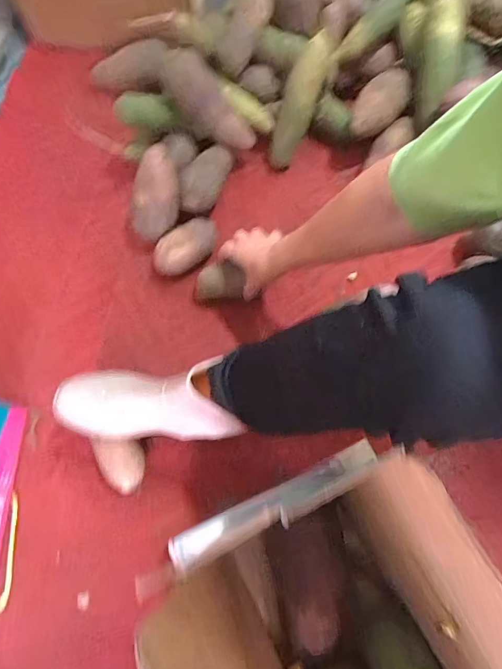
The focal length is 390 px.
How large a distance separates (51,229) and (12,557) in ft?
1.871

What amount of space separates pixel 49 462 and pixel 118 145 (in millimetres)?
538

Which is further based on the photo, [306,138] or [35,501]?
[306,138]

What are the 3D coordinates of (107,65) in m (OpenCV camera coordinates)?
(-0.290, -0.537, 0.855)

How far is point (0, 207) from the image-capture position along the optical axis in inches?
31.68

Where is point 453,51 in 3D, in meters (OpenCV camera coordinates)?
(0.339, -0.467, 0.695)

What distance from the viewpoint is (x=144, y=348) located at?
2.252 feet

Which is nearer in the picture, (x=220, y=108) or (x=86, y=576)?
(x=86, y=576)

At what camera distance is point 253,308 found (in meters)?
0.685

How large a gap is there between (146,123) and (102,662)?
2.709 ft

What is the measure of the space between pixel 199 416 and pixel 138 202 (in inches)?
15.35

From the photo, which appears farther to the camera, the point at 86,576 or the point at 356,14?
the point at 356,14

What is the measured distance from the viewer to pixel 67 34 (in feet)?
3.182

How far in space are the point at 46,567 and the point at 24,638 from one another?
89mm

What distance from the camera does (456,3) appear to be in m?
0.666

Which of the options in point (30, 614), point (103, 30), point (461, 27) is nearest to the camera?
point (30, 614)

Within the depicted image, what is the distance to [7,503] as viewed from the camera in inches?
22.43

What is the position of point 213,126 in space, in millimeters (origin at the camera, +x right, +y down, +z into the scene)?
(-64, -355, 721)

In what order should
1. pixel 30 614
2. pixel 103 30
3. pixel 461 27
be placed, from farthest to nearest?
1. pixel 103 30
2. pixel 461 27
3. pixel 30 614

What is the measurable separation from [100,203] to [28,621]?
0.693 metres

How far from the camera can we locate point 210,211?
73.3 cm

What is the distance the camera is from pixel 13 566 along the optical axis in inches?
21.75

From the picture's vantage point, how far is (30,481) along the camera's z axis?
1.961 feet
